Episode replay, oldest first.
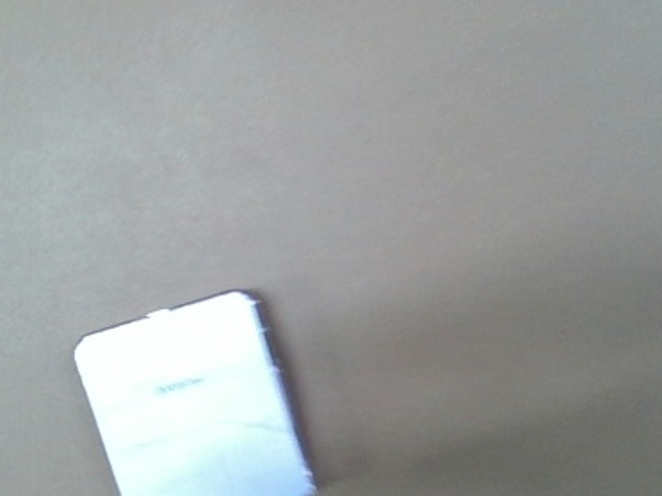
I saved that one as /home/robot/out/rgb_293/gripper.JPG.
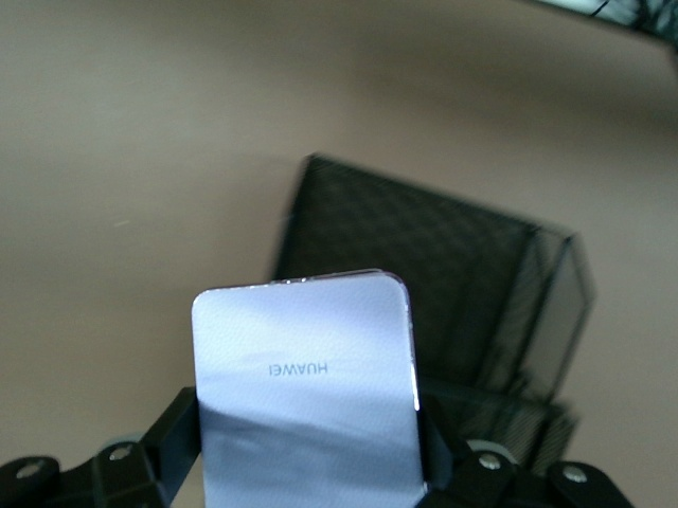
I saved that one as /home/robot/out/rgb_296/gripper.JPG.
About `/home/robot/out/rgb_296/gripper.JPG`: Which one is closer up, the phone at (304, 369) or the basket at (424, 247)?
The phone.
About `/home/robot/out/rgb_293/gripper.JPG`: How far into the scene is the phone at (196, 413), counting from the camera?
~27.6 cm.
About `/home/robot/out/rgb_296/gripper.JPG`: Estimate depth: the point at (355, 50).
~39.1 cm.
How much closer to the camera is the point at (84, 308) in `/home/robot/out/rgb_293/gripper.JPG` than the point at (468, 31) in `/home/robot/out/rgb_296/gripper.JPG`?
11.3 cm.
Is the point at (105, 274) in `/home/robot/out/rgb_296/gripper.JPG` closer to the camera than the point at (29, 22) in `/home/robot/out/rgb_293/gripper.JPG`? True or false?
False.
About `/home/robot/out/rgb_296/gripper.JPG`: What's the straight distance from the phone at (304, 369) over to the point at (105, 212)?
~35.0 cm.
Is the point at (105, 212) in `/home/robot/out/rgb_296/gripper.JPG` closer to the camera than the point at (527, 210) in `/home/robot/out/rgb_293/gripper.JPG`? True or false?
False.
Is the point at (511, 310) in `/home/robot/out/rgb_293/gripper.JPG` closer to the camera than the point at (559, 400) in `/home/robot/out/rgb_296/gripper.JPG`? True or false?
True.
